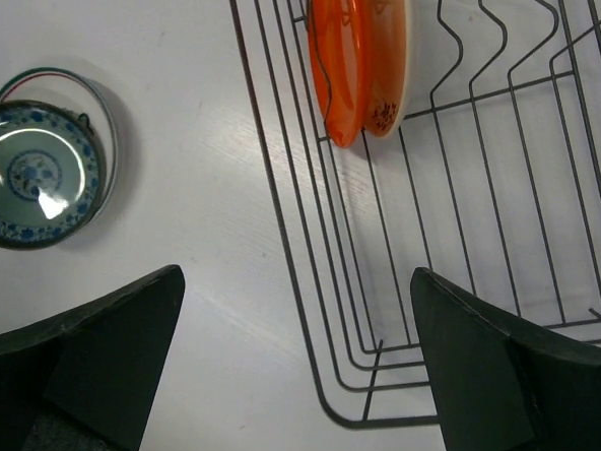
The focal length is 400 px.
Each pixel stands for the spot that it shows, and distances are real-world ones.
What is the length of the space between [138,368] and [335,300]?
0.272 meters

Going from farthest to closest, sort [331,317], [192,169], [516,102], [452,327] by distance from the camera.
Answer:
1. [192,169]
2. [331,317]
3. [516,102]
4. [452,327]

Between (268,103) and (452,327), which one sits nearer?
(452,327)

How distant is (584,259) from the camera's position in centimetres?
31.6

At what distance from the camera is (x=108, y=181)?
1.347ft

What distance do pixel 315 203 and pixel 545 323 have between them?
0.731 ft

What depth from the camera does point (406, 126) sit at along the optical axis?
34.9 cm

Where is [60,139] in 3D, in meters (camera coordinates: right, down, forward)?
(-0.251, -0.090, 0.419)

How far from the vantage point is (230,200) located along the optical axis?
396mm

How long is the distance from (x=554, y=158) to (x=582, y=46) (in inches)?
3.60

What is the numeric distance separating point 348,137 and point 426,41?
131 mm

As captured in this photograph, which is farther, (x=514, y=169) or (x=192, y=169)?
(x=192, y=169)

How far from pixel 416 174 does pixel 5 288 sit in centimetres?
48.6

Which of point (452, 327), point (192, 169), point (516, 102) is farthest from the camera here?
point (192, 169)

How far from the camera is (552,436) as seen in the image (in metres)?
0.062

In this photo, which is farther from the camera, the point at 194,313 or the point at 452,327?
the point at 194,313

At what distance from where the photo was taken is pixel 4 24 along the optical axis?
1.510 feet

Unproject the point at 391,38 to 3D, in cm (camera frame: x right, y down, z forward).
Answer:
(5.5, -11.3, 23.7)

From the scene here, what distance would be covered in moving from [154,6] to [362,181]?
0.924 feet

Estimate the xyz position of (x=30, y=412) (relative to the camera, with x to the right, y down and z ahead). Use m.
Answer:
(-0.048, 0.033, 0.072)

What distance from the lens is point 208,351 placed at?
410mm

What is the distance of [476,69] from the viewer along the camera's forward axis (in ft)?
1.089

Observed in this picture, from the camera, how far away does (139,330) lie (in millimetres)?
114
